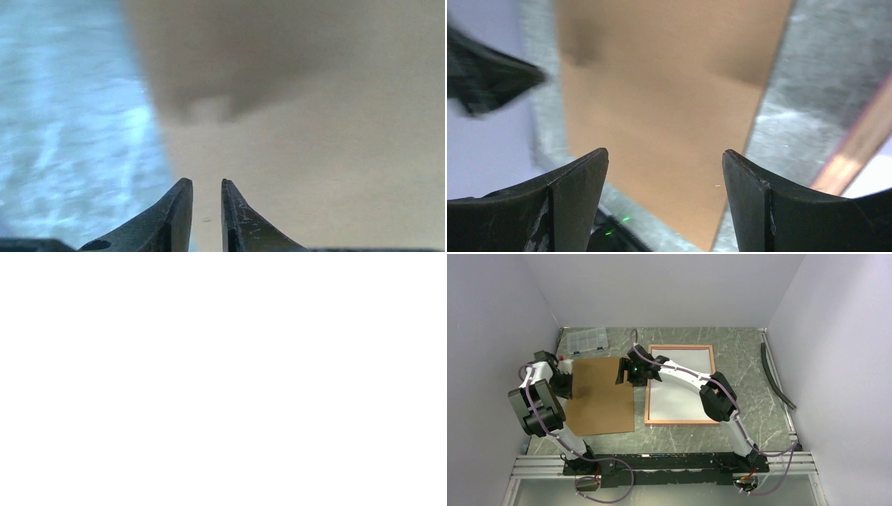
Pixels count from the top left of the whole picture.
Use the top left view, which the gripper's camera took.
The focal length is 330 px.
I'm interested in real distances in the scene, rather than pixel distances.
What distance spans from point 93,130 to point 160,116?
38 millimetres

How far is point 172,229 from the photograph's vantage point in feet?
0.31

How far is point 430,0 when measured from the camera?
5.85 inches

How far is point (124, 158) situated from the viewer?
18.7 centimetres

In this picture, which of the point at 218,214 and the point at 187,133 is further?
the point at 218,214

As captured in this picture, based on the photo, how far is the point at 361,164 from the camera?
0.20m

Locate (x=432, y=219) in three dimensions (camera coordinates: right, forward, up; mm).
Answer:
(151, 229, -67)

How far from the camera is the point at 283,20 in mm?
150

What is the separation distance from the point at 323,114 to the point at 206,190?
0.08m

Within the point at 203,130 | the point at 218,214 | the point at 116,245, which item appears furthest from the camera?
the point at 218,214

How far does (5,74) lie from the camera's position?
0.510 ft

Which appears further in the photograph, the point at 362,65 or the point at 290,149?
the point at 290,149

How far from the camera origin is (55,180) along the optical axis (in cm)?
19.2

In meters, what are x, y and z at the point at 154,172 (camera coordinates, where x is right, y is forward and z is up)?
(-0.041, 0.194, -0.028)

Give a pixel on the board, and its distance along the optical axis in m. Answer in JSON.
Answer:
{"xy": [366, 114], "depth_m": 0.178}

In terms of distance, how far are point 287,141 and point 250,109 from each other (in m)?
0.03

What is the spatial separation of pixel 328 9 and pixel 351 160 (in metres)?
0.09

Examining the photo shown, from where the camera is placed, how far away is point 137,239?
78mm
